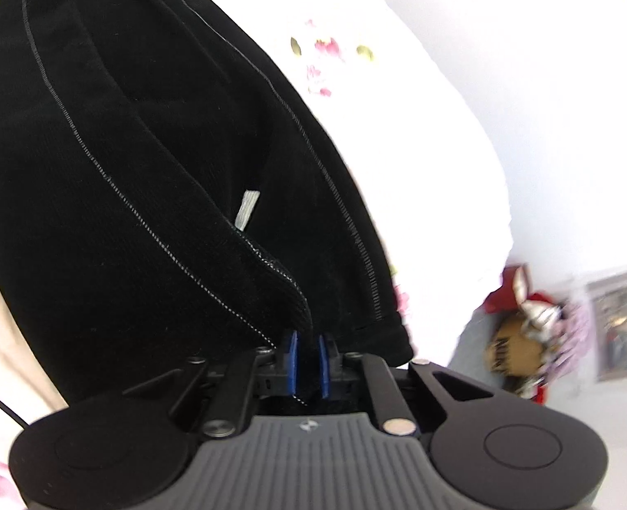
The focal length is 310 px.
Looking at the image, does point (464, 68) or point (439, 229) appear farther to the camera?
point (464, 68)

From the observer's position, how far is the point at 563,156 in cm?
103.8

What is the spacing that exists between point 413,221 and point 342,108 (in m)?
0.17

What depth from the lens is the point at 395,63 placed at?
0.46 metres

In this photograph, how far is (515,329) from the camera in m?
1.40

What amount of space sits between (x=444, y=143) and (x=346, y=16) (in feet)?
1.00

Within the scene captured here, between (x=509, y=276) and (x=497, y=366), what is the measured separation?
52.1 centimetres

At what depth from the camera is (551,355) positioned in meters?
1.11

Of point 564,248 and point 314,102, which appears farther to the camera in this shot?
point 564,248

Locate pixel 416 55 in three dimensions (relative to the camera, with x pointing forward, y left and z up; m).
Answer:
(0.540, -0.226, 0.442)

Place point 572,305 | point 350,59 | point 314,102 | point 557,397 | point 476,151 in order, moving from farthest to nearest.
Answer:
1. point 557,397
2. point 572,305
3. point 476,151
4. point 350,59
5. point 314,102

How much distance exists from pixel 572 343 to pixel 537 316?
267 mm

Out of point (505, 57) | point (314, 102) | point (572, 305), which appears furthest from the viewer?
point (572, 305)

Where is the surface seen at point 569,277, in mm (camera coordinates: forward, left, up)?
(1274, -1451, -110)

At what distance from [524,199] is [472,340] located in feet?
2.68

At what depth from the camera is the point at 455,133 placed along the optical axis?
0.49 meters

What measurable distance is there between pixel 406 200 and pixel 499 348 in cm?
154.0

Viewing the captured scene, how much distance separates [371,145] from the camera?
0.36 meters

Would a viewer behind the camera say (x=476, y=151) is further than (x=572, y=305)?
No

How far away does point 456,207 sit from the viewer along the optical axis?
0.40 meters

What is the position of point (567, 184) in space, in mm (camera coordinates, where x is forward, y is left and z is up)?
(1086, -1249, 364)

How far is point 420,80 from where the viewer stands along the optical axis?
0.50 meters

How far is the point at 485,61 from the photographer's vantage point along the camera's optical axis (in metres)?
1.09
